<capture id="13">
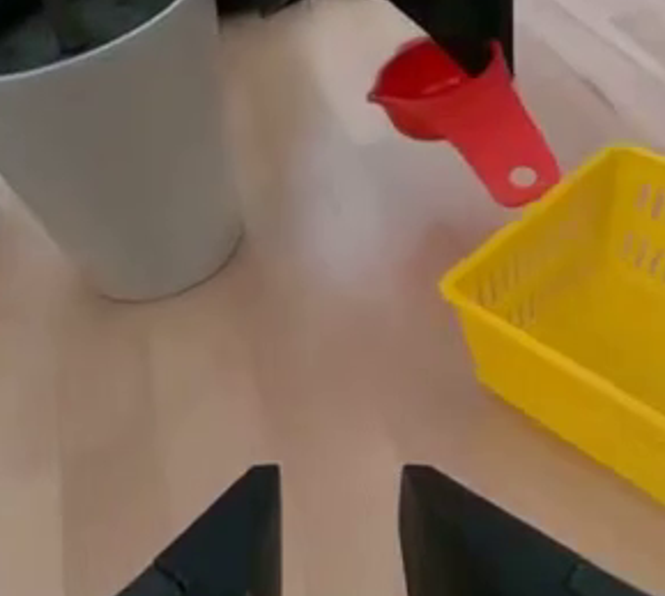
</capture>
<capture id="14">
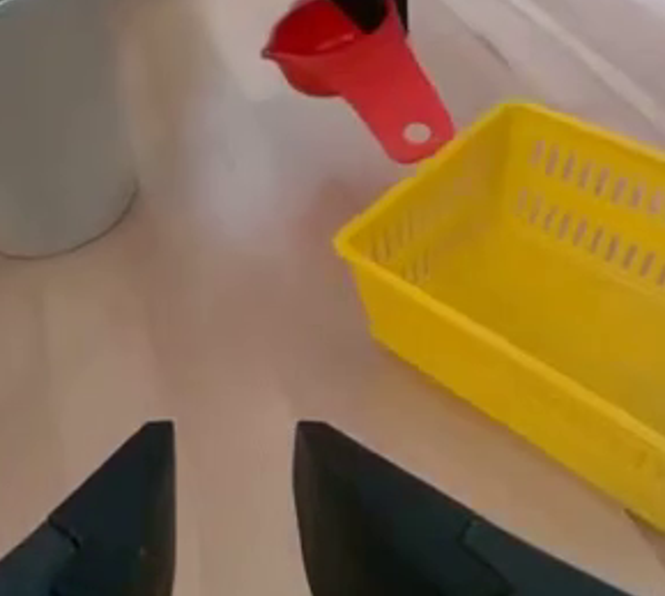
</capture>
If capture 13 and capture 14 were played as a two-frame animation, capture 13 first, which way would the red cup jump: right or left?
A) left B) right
A)
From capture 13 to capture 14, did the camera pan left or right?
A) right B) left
A)
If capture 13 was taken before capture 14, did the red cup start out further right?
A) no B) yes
B)
